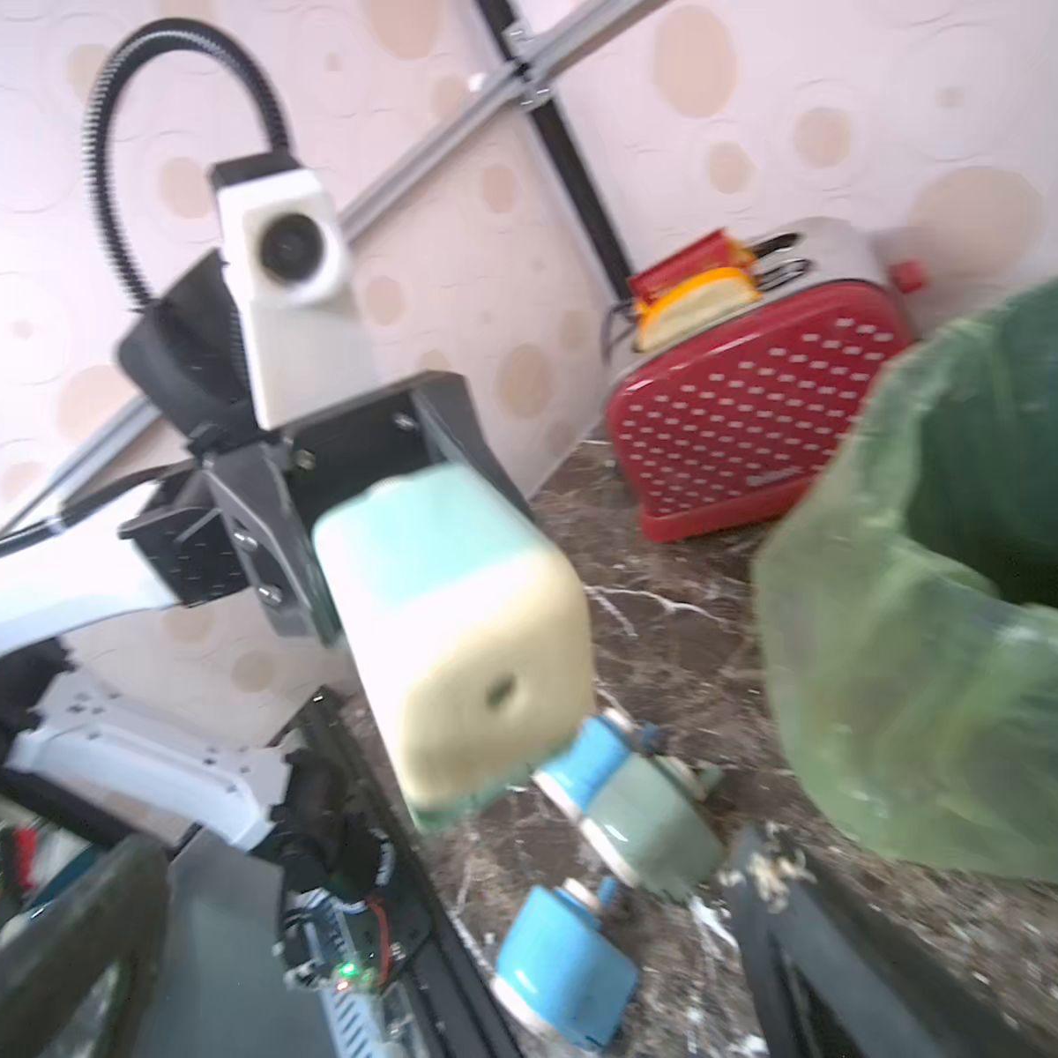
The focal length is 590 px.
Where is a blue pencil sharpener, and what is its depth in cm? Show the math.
Position in the image: (564, 982)
Opposite edges: (509, 933), (630, 994)
Apparent size = √((630 - 509)² + (994 - 933)²) = 136 px
Physical size ≈ 9.0 cm
Depth = focal length · physical size / apparent size = 590 · 9.0 / 136 = 39.0 cm
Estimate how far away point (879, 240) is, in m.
0.625
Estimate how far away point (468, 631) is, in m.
0.124
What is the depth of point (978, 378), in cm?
28.5
